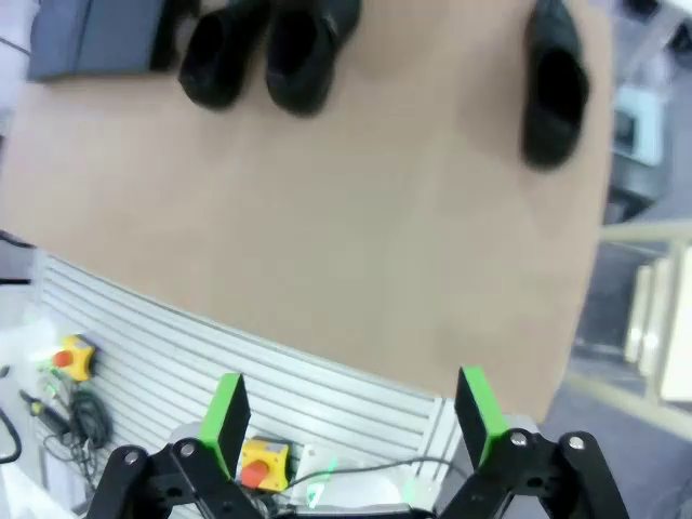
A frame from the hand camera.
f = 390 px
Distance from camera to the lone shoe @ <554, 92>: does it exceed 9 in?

yes

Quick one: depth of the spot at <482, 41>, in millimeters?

448 mm

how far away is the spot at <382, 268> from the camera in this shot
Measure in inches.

18.7 in

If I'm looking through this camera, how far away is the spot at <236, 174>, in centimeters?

51.8 cm

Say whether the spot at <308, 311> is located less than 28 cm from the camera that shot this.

no

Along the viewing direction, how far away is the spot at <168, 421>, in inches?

27.4 in

